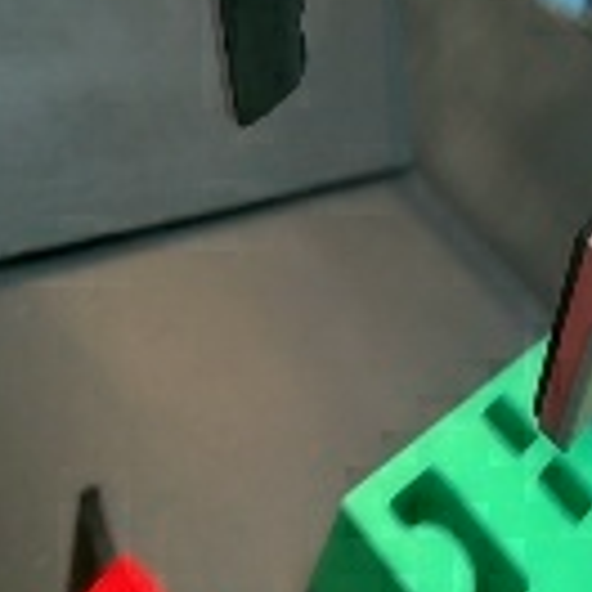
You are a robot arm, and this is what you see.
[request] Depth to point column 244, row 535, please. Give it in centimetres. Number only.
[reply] 33.4
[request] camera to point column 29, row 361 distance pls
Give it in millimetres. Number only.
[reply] 360
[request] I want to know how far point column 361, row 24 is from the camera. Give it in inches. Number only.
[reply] 23.6
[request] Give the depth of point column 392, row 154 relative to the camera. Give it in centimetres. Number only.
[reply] 61.2
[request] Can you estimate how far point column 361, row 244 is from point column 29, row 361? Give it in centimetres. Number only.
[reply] 25.3
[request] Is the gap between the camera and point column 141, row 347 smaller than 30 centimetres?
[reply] nope
